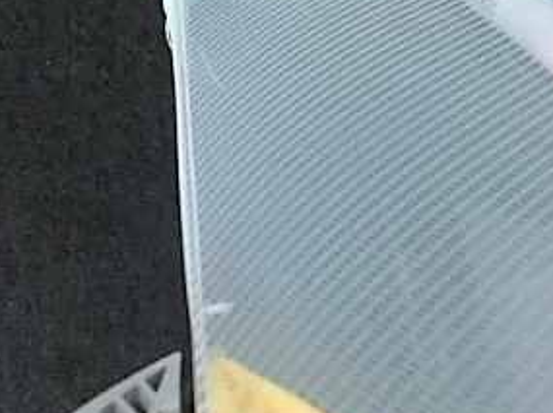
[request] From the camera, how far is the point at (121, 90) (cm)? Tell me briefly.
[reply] The depth at the point at (121, 90) is 26.2 cm.
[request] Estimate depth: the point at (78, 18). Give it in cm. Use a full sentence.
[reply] The range from the camera to the point at (78, 18) is 26.1 cm.
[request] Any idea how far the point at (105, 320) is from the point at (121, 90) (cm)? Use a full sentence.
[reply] The distance from the point at (105, 320) to the point at (121, 90) is 6.9 cm.
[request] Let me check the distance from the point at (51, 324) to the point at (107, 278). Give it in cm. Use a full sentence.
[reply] The real-world distance between the point at (51, 324) and the point at (107, 278) is approximately 2.2 cm.
